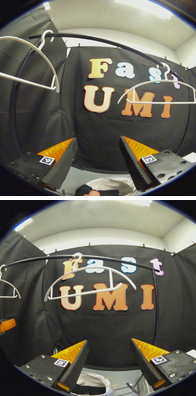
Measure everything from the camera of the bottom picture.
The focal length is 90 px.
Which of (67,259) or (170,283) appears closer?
(170,283)

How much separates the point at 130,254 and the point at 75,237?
1116 mm

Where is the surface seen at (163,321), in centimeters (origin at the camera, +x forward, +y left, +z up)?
(78.9, -77.1, -32.1)

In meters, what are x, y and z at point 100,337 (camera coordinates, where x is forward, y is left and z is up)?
(0.897, -0.021, -0.503)

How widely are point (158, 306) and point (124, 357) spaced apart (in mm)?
927

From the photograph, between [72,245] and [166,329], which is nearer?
[166,329]

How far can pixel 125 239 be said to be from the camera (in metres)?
1.176

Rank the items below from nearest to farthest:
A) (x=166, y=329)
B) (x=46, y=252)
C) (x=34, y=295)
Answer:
(x=166, y=329) < (x=34, y=295) < (x=46, y=252)

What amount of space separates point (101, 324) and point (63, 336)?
0.573 metres

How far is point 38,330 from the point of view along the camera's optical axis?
0.857m

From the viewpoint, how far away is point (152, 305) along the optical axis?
2.714 ft

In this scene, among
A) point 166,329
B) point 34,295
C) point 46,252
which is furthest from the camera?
point 46,252

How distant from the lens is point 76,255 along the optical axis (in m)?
0.323

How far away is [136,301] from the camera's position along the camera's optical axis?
2.853ft

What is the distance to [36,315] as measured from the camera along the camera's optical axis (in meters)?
0.903

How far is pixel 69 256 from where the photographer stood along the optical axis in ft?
1.058

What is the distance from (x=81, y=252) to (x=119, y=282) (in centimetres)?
71.3

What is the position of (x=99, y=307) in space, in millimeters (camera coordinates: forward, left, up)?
(938, -15, -122)

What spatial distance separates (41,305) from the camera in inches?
40.06

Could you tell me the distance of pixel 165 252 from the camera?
854mm

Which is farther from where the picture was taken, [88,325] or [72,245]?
[72,245]

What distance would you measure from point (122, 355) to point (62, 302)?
3.527 feet

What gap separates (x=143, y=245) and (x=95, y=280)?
929mm
